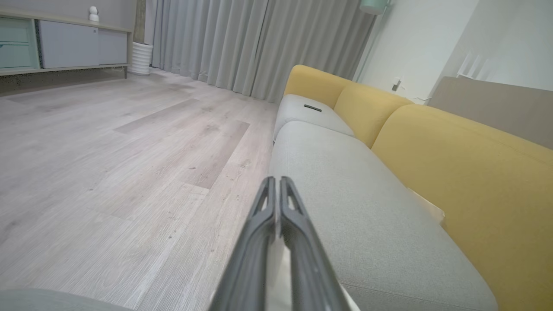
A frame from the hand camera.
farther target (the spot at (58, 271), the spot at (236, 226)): The spot at (236, 226).
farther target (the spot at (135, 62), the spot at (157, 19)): The spot at (157, 19).
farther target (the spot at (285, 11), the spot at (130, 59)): The spot at (285, 11).
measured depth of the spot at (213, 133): 5.5 feet.
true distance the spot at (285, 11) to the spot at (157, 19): 6.2 feet.
